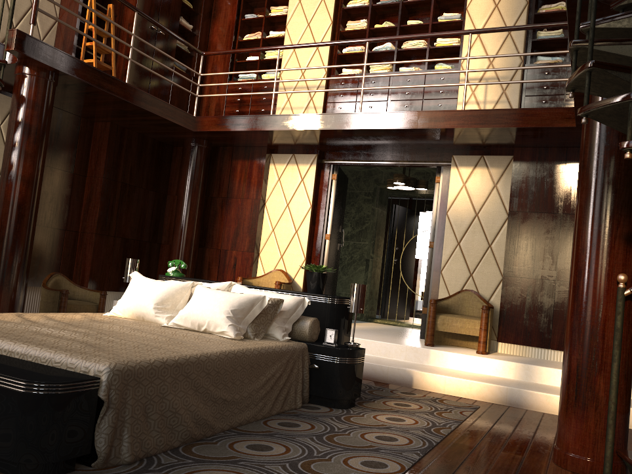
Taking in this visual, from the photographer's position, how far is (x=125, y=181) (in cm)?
654

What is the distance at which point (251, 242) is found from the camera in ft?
21.6

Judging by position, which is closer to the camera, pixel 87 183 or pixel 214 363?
pixel 214 363

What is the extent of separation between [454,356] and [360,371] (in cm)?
157

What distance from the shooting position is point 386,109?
6.25m

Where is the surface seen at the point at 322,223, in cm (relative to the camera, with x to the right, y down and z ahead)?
(7, -15, 649)

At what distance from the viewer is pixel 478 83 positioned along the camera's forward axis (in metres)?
5.08

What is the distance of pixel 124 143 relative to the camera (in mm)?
6489

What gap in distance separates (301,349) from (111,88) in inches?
126

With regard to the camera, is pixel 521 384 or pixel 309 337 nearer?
pixel 309 337

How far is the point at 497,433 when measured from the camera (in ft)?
10.9

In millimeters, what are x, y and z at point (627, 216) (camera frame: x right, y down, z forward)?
(1465, -95, 2733)

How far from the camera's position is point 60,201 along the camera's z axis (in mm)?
6057

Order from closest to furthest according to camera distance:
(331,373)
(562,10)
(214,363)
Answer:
(214,363) → (331,373) → (562,10)

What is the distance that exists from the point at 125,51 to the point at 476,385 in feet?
16.0

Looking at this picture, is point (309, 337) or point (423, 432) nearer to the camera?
point (423, 432)

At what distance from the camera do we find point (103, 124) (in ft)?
20.8

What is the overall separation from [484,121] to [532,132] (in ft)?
1.36

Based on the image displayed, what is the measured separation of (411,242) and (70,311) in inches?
174

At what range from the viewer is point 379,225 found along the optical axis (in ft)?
26.3

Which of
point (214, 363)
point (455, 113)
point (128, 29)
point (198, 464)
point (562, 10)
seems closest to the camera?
point (198, 464)

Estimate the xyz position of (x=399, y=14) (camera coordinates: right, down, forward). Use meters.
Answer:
(0.91, -2.43, 6.37)

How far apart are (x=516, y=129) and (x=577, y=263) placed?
236cm
